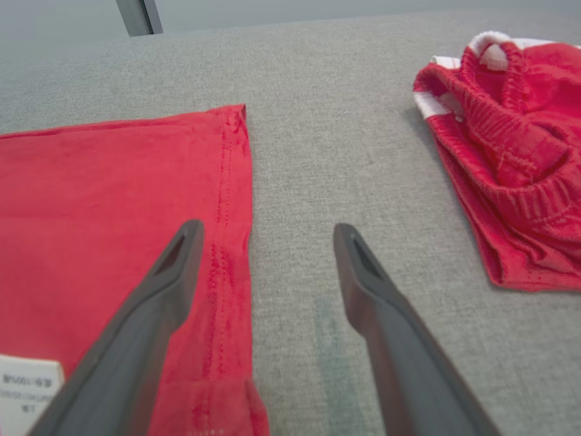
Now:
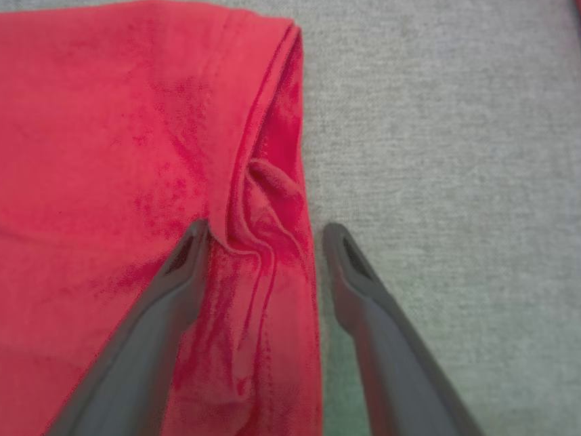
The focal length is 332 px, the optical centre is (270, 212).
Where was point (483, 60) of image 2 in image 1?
[396, 263]
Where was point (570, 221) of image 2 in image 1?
[490, 393]
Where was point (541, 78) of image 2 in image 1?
[444, 272]
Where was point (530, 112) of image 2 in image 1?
[439, 301]
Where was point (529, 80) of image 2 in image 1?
[434, 274]
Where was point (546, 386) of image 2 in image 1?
out of view
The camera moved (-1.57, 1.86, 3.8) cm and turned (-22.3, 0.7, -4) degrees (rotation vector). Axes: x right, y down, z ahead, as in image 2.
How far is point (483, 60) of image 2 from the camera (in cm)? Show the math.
Match in image 1: (396, 263)
Lens distortion: small
With the camera's turn undone = (396, 263) rotated by (22.3, -0.7, 4) degrees = (393, 141)
Shift in x = 393 - 483 = -90 px
Pixels from centre = 393 - 270 = 123 px
Depth = (focal length * move right - pixels from centre * move ahead) / shift = (332 * (-1.57) - 123 * 3.8) / (-90) = (-521.24 - 467.4) / (-90) = -988.64 / (-90) = 11.0 cm
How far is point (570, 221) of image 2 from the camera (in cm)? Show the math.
Match in image 1: (490, 393)
Lens distortion: too large to triangulate
Estimated depth ≈ 9.8 cm
